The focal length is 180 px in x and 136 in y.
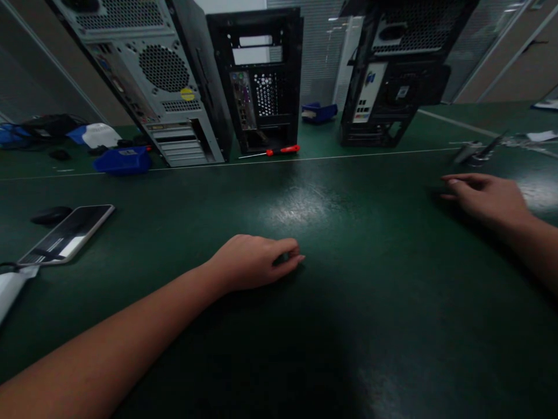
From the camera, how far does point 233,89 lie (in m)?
0.436

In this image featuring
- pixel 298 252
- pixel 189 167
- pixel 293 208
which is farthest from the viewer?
pixel 189 167

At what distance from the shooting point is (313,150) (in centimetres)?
61.1

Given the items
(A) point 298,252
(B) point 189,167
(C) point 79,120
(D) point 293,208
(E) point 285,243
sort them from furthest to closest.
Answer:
(C) point 79,120 → (B) point 189,167 → (D) point 293,208 → (A) point 298,252 → (E) point 285,243

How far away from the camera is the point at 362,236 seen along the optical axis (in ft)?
1.008

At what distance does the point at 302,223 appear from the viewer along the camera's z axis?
33.1 cm

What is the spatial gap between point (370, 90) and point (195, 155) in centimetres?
51.4

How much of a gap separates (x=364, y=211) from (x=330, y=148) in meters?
0.378

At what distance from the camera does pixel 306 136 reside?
730mm

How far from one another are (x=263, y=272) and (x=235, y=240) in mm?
68

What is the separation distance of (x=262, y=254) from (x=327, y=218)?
17.2 cm

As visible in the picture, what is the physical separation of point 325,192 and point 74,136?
3.486ft

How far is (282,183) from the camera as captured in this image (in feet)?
1.472

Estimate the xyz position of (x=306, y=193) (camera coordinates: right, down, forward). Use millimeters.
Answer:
(61, -45, 408)

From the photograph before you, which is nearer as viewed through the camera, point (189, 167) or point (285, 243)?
point (285, 243)

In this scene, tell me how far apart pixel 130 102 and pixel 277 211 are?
0.453 metres

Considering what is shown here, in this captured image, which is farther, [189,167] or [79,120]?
[79,120]

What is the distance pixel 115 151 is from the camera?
0.542m

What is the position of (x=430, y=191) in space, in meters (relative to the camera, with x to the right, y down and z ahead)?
(0.327, -0.050, 0.402)

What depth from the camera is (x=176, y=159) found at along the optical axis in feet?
1.712

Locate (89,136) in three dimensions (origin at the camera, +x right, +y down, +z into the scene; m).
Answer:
(-0.729, -0.373, 0.671)

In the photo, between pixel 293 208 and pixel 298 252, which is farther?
pixel 293 208

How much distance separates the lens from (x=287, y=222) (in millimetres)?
334
